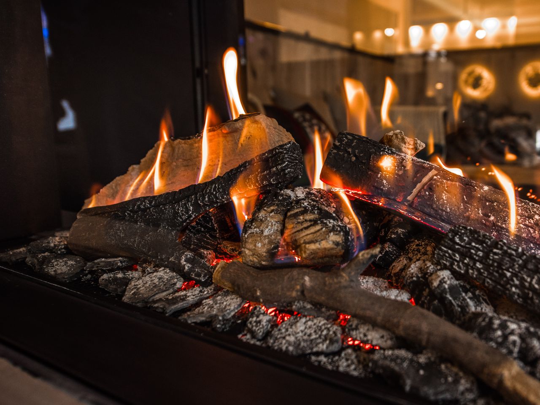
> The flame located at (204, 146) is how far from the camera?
78.7 cm
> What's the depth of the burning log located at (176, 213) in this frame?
74.0 cm
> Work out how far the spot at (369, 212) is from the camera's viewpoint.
74.7 cm
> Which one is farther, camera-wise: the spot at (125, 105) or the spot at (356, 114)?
the spot at (125, 105)
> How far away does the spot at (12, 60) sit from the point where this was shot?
86.6 cm
